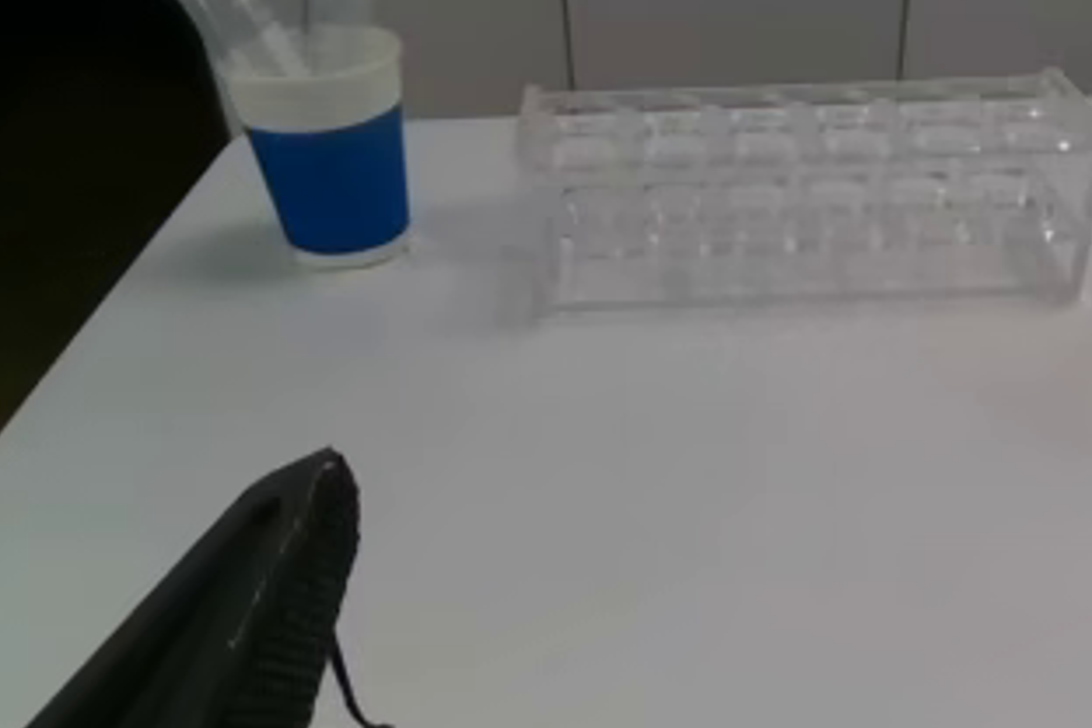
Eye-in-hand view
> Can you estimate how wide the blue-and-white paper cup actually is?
I'd say 6.8 centimetres.
